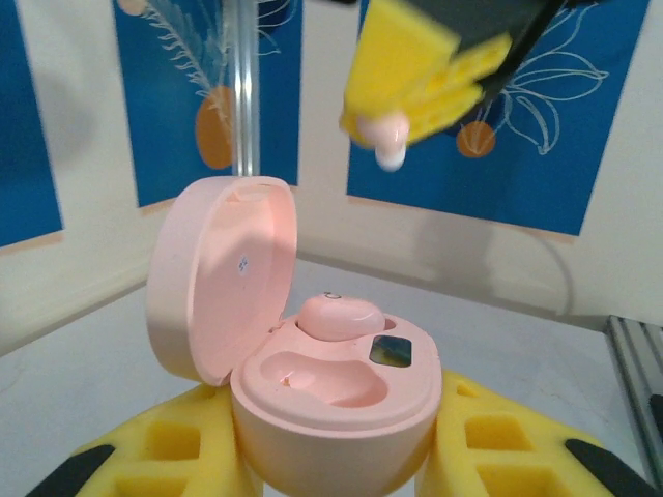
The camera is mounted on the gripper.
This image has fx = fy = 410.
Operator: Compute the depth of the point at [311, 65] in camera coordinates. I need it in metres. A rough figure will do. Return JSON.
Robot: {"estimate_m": 0.77}
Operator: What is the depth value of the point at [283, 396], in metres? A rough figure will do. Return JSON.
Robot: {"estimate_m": 0.07}
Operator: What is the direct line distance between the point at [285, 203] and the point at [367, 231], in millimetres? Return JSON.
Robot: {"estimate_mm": 731}
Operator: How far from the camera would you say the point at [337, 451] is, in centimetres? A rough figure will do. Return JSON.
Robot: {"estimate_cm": 6}
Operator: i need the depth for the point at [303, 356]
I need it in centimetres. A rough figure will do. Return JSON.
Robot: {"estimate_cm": 8}
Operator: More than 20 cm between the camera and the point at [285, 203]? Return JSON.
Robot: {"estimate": false}
